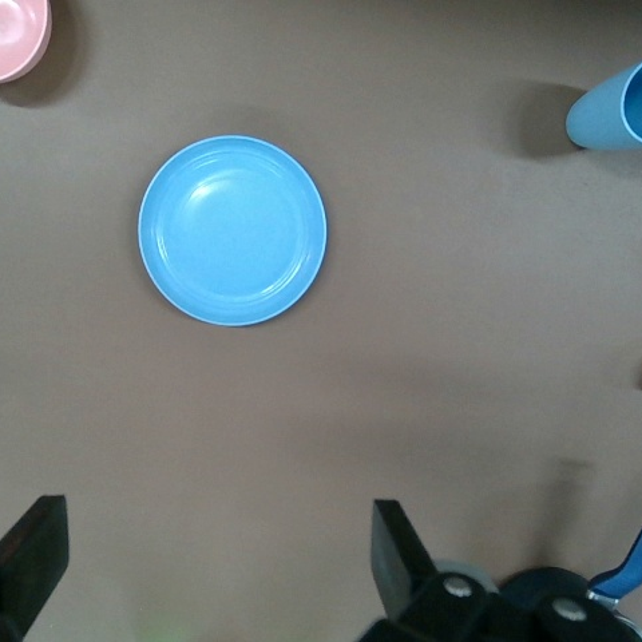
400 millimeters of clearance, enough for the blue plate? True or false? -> True
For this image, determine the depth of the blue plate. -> 562 millimeters
